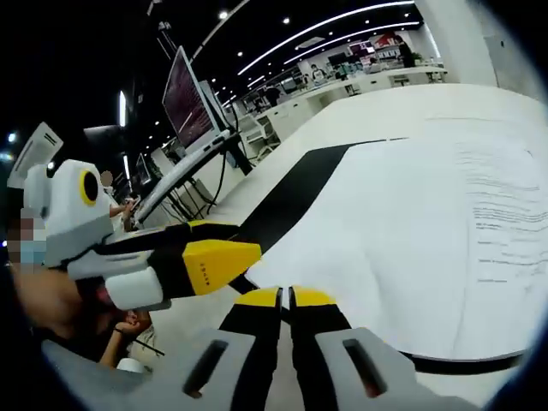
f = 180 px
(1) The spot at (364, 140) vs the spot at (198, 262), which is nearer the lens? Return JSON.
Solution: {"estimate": "spot at (198, 262)"}
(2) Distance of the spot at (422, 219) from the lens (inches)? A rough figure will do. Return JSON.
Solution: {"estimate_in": 5}
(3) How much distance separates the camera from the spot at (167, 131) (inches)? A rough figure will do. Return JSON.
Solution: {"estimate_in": 173}
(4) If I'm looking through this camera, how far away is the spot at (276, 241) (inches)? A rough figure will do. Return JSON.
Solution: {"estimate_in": 8}
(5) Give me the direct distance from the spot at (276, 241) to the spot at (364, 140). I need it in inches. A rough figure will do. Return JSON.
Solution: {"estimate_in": 10}
